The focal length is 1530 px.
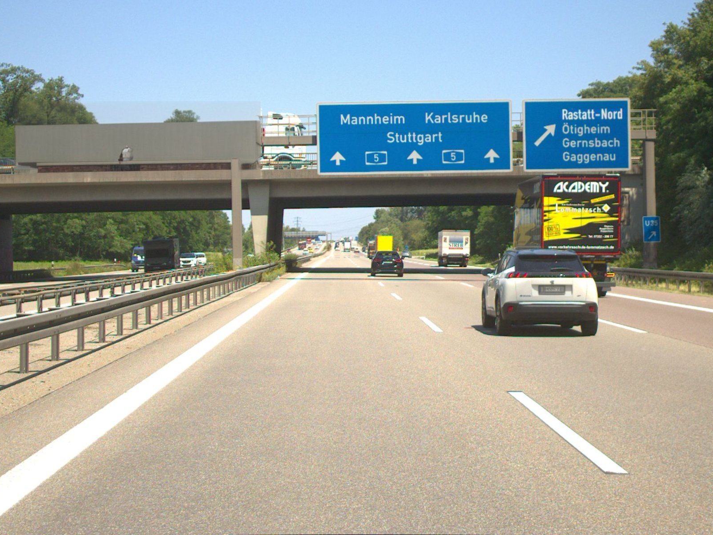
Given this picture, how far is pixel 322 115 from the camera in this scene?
75465mm

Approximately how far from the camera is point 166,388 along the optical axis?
54.0 feet

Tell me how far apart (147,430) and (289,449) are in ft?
5.60

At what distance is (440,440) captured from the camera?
39.9 feet

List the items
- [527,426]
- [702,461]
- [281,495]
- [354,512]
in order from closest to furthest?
[354,512] → [281,495] → [702,461] → [527,426]

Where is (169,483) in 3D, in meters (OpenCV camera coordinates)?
(-1.20, 1.38, 9.81)

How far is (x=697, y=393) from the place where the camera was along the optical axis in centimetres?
1655

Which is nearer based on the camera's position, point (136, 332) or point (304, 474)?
point (304, 474)

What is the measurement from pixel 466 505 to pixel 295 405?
5757 millimetres

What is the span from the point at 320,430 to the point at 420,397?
9.69 ft

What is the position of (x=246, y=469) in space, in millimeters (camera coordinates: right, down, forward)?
(-762, 1385, 10567)

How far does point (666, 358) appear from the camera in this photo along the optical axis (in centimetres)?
2126

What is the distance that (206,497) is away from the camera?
9306 millimetres

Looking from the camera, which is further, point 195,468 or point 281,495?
point 195,468

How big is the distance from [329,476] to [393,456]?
972 mm

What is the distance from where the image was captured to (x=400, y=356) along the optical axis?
21092mm

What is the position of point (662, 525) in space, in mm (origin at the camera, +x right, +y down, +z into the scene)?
(1698, 1419, 8470)

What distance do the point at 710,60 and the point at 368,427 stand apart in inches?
2767

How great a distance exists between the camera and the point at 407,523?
848 cm

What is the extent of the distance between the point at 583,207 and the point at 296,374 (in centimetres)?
3096

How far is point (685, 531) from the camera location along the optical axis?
8.24 m

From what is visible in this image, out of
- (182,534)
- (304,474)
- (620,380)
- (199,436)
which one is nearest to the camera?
(182,534)

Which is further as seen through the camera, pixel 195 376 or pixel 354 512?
pixel 195 376
